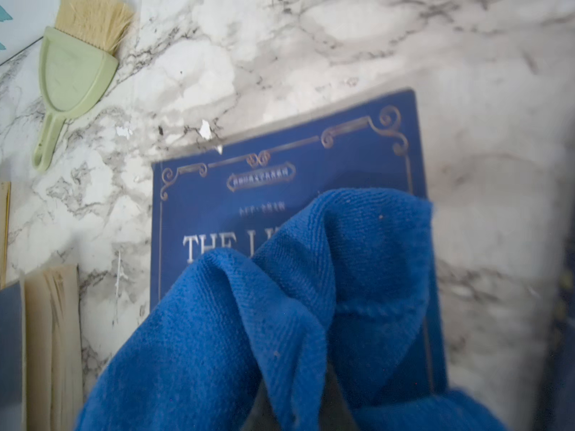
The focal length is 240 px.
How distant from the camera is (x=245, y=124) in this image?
0.461ft

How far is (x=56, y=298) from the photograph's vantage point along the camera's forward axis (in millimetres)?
177

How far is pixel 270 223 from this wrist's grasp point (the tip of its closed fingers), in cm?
5.1

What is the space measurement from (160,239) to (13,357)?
163 millimetres

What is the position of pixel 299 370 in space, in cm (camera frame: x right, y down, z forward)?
(0.3, 4.0, 6.6)

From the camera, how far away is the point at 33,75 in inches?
10.51

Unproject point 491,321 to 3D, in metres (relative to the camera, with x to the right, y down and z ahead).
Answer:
(0.073, 0.035, 0.085)

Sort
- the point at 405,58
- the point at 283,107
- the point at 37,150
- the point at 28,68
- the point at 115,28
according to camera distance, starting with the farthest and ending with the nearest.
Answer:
the point at 28,68 → the point at 37,150 → the point at 115,28 → the point at 283,107 → the point at 405,58

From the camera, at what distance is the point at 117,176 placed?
18.6 cm

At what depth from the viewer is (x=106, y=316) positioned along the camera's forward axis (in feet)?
0.571

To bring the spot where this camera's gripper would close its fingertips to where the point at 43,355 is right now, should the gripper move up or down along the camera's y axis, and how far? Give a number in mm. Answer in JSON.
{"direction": "down", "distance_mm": 39}

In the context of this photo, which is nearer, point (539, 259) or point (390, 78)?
point (539, 259)

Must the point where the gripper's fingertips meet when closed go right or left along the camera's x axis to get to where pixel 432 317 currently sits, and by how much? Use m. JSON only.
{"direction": "right", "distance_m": 0.049}

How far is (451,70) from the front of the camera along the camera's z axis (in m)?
0.099

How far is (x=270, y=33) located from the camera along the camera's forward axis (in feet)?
0.459

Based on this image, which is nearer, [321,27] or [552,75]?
[552,75]

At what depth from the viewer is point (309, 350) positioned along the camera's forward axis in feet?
0.226

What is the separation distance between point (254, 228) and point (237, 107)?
7.2 cm

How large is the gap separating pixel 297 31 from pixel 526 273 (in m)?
0.146

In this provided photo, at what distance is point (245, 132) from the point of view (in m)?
0.140

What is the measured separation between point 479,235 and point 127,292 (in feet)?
0.663

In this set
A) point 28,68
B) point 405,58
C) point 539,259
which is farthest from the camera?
point 28,68

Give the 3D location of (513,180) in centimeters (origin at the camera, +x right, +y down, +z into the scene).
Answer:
(8.3, -1.2, 8.7)

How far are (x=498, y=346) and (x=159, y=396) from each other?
0.122 metres

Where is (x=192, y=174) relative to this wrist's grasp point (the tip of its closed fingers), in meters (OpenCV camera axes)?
(-0.059, -0.073, 0.049)

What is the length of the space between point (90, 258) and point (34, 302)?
4.1cm

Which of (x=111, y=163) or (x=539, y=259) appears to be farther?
(x=111, y=163)
